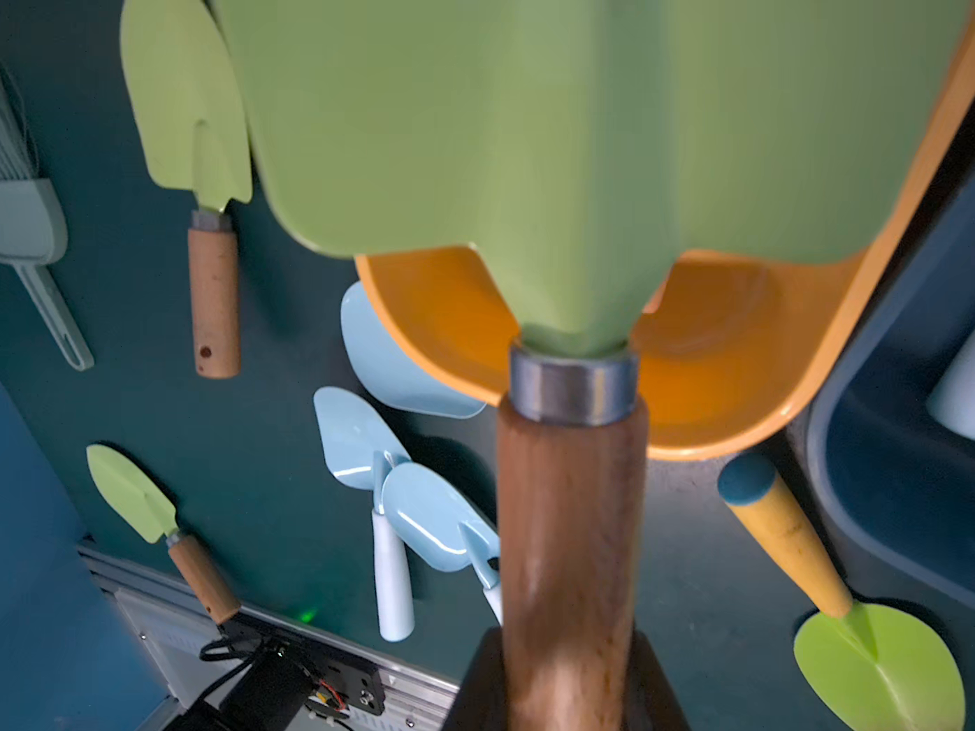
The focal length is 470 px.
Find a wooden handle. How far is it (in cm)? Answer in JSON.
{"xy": [189, 554], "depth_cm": 41.7}
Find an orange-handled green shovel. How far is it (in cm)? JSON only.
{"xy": [874, 659], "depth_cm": 25.4}
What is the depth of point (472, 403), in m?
0.25
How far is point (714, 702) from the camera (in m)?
0.32
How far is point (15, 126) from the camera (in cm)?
27.7
